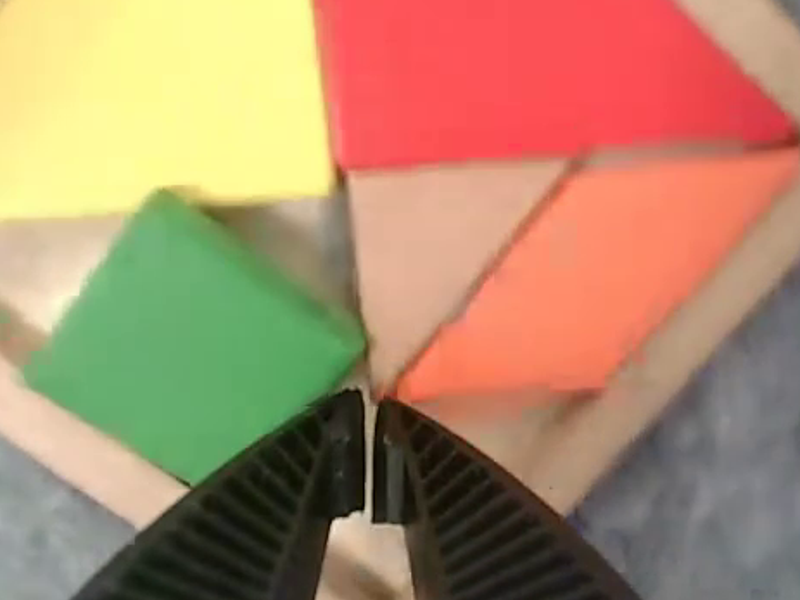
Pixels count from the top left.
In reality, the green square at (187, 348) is 3.4 centimetres wide.
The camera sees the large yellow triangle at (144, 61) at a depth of 11.0 centimetres.
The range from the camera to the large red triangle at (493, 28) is 11.2 centimetres.
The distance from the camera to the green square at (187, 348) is 11.3 centimetres.
